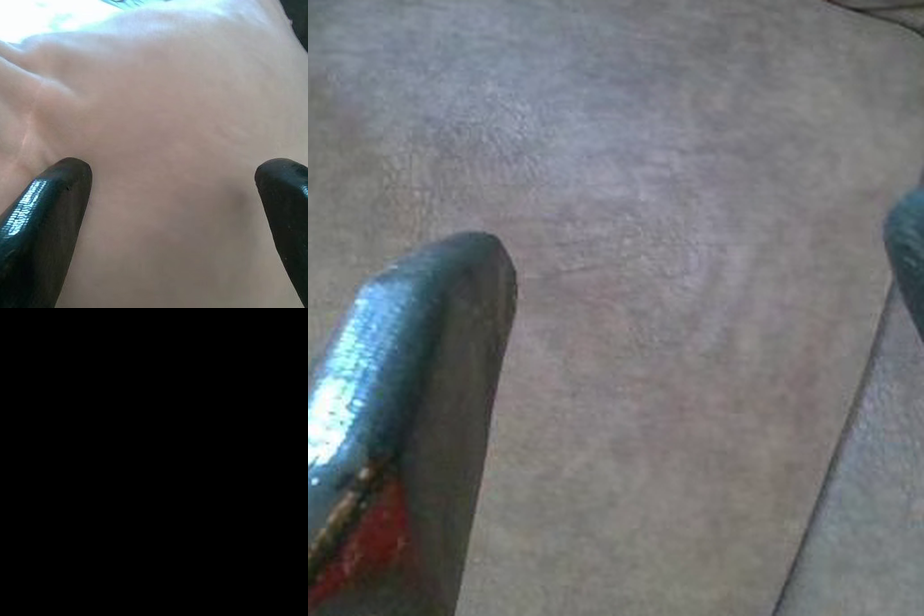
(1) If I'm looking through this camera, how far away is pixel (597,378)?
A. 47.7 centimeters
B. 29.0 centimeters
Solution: B. 29.0 centimeters
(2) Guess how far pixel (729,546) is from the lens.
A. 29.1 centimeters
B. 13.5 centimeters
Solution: A. 29.1 centimeters
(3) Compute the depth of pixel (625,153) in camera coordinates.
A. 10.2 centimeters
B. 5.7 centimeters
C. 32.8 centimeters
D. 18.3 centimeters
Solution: C. 32.8 centimeters
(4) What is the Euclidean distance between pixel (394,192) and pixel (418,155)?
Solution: 2.1 centimeters
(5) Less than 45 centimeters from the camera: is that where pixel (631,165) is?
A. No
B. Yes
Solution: B. Yes
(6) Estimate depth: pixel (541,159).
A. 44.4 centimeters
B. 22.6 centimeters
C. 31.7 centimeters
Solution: C. 31.7 centimeters
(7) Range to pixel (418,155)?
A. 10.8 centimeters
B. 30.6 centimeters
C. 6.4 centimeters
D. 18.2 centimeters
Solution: B. 30.6 centimeters
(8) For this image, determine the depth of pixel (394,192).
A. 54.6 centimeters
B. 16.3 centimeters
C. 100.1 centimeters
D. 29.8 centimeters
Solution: D. 29.8 centimeters
